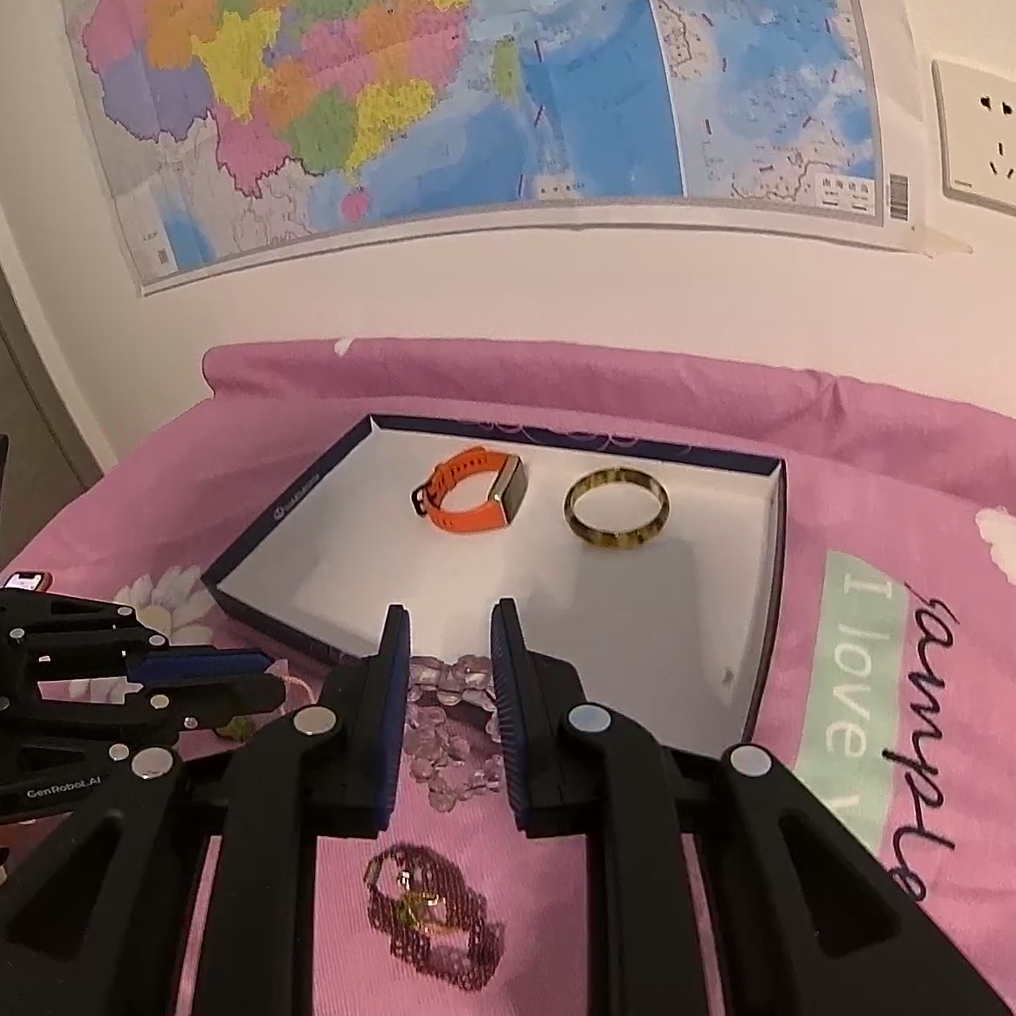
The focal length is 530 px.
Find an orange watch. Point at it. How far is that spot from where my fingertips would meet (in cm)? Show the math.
Where the fingertips would meet: pixel (451, 636), depth ~ 12.9 cm
Orange watch: pixel (498, 510), depth ~ 30.0 cm
Ahead = object depth - fingertip depth = 30.0 - 12.9 = 17.1 cm
Right of the fingertips ~ 2.8 cm
Down from the fingertips ~ -2.5 cm
Straight-line distance = sqrt(ahead**2 + right**2 + down**2) = sqrt(17.1**2 + 2.8**2 + (-2.5)**2) = 17.5 cm
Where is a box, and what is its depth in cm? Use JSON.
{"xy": [667, 626], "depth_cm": 23.1}
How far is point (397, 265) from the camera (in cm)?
43.7
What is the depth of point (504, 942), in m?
0.139
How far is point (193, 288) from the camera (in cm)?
62.5
